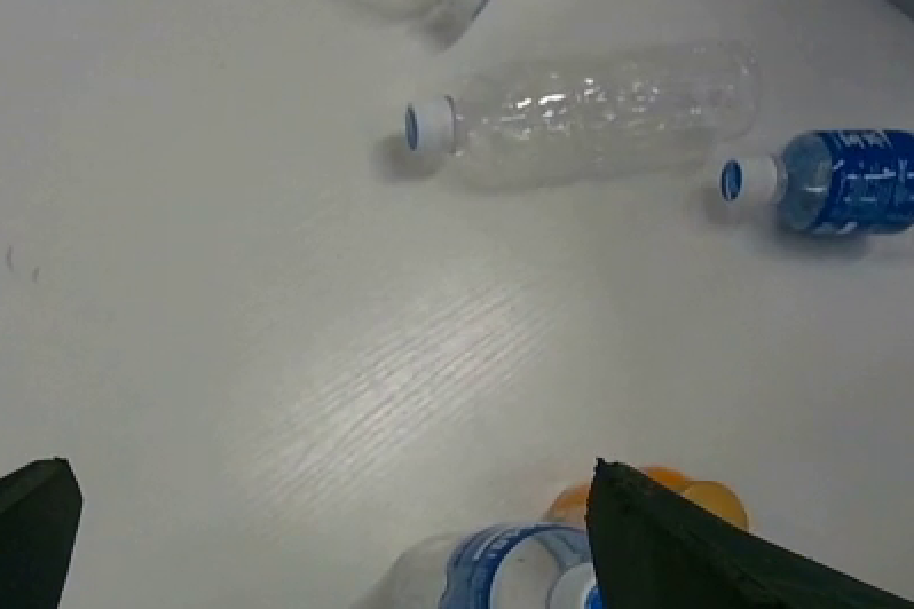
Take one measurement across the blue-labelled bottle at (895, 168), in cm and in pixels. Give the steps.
Real span ~ 6.0 cm
Opposite edges: (894, 235), (897, 132)
Span in the image = sqrt((897 - 894)**2 + (235 - 132)**2) = 103 px
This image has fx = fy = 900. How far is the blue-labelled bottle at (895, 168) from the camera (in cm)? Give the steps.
Depth = focal length * real span / span in the image = 900 * 6.0 / 103 = 52.4 cm
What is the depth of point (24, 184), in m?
0.495
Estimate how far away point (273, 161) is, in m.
0.523
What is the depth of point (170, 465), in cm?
47.6
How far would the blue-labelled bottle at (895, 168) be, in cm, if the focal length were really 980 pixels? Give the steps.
Depth = focal length * real span / span in the image = 980 * 6.0 / 103 = 57.1 cm
